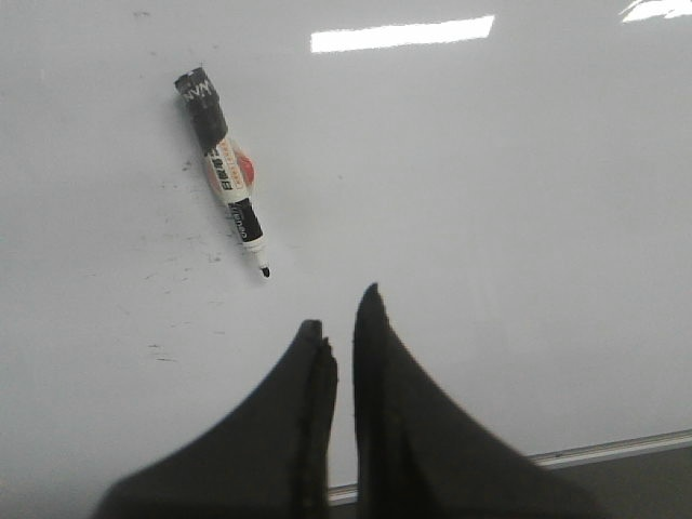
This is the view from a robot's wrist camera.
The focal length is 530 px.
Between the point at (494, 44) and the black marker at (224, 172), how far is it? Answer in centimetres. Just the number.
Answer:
19.1
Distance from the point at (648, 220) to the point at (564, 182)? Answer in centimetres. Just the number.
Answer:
7.4
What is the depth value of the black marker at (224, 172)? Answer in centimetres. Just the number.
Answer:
32.5
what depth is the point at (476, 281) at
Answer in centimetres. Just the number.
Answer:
39.8
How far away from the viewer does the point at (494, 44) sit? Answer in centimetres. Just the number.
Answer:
34.4
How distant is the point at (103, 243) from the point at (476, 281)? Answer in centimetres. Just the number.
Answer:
26.5
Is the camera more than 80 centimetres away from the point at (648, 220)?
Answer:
No.
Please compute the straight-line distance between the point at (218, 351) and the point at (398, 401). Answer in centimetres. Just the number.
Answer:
33.4
